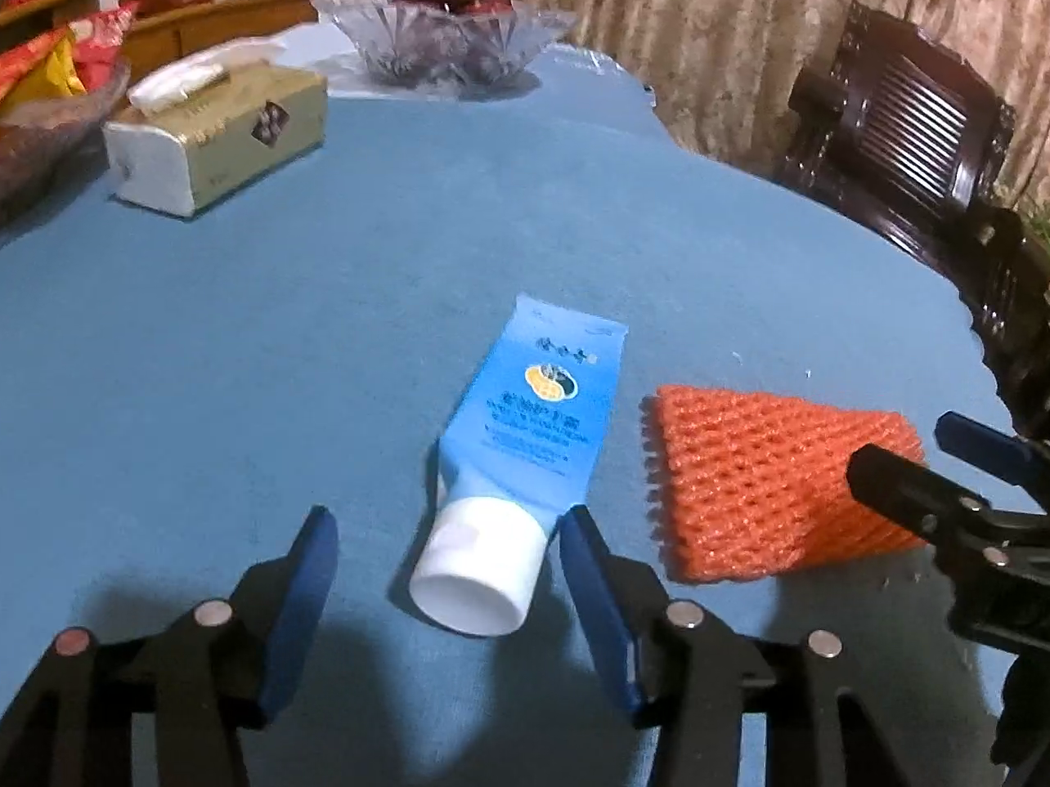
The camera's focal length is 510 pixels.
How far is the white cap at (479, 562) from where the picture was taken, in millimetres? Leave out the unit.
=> 107
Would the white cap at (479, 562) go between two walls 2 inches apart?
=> Yes
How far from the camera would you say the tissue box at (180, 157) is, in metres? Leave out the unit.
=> 0.207
